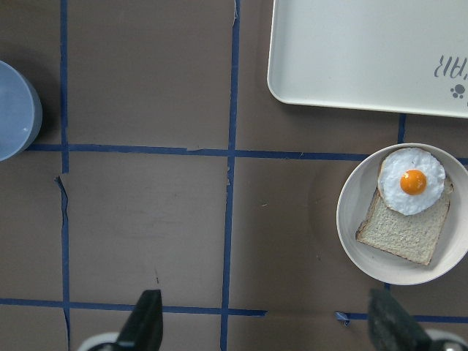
Q1. Which way should the gripper move sideways to back away from the bread near (408, 237), left or right, from the camera's view?
A1. left

Q2. From the camera's point of view, which way should the gripper move to get away from the bread near (408, 237), right or left?
A2. left

